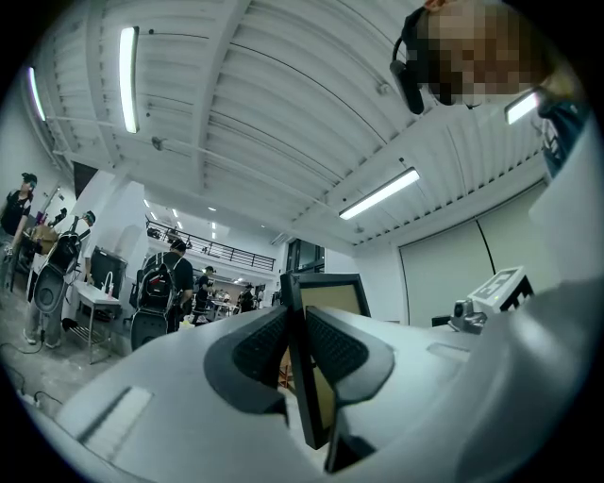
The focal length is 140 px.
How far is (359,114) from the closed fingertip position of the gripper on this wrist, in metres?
1.740

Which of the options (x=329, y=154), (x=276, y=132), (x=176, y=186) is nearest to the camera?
(x=276, y=132)

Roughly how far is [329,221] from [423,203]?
6.068 ft

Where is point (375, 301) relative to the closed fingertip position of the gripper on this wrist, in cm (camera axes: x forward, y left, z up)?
(282.3, -175.8, -139.5)

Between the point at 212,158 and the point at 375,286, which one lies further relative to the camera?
the point at 375,286

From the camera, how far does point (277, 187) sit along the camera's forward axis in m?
2.067

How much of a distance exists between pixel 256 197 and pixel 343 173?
59.46 inches

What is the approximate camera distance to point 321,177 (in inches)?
75.49

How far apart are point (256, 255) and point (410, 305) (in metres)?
4.503

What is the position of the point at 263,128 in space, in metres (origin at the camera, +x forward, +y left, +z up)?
(1.320, 0.395, 1.232)

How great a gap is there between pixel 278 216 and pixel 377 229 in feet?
7.403

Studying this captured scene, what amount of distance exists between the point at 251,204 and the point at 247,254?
2.541 m

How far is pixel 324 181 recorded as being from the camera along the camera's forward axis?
1.975m

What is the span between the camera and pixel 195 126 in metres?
1.067

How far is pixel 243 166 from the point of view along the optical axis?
5.150 feet

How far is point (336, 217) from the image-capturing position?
275.5 centimetres

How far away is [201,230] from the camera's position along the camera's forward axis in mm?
4344

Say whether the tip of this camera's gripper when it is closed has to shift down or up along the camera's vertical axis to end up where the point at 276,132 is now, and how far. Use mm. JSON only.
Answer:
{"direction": "up", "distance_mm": 1251}

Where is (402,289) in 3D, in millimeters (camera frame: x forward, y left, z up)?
(2525, -2173, -1050)

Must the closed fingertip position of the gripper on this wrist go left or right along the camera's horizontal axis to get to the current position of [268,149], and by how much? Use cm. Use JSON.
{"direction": "left", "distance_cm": 38.8}

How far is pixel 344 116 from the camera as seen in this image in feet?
3.707

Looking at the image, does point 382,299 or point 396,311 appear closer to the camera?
point 396,311

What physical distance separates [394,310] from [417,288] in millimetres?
686

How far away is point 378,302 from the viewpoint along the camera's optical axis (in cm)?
285.5

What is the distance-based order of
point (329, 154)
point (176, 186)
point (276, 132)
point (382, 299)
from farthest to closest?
point (382, 299)
point (176, 186)
point (329, 154)
point (276, 132)

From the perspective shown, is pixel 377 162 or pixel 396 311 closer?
pixel 377 162

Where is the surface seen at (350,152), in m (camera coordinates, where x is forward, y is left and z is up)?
(1.502, -0.617, 1.053)
